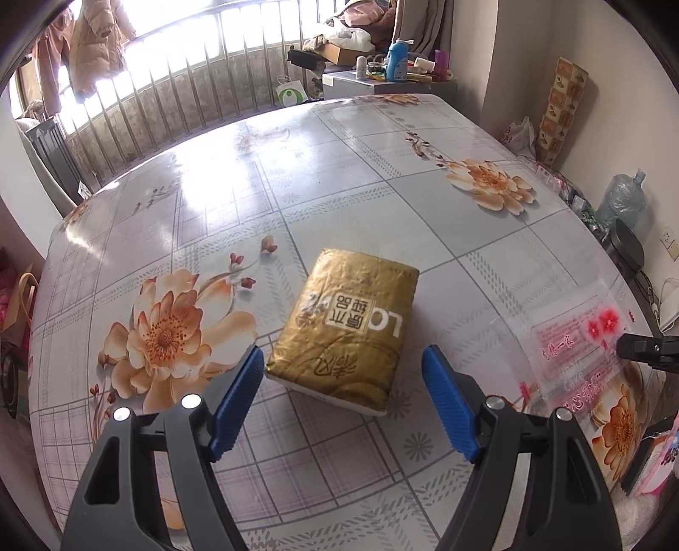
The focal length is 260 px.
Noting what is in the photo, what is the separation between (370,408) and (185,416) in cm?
7.0

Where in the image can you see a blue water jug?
[623,203]

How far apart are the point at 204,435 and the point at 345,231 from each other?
0.523 feet

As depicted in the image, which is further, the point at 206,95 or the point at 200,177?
the point at 206,95

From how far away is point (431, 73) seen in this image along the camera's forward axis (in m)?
0.844

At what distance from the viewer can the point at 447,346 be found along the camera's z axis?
0.137 meters

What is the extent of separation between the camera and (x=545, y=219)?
199mm

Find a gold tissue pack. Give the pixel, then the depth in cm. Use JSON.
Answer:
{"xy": [346, 326], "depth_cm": 11.3}

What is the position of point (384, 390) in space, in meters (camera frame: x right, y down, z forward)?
(0.018, 0.043, 0.099)

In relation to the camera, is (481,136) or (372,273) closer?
(372,273)

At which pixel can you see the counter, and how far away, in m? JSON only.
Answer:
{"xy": [348, 178], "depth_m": 0.228}

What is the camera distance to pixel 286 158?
0.254 meters

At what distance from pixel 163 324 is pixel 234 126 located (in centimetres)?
32.4

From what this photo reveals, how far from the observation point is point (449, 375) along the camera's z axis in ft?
0.286

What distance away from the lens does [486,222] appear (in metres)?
0.193

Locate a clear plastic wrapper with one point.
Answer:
(568, 343)

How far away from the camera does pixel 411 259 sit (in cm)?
17.3

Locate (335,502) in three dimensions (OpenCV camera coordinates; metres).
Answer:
(-0.002, 0.104, 0.093)

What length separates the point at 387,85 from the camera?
0.754m

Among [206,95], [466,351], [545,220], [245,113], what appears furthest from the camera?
[245,113]

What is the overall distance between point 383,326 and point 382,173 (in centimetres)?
17.5
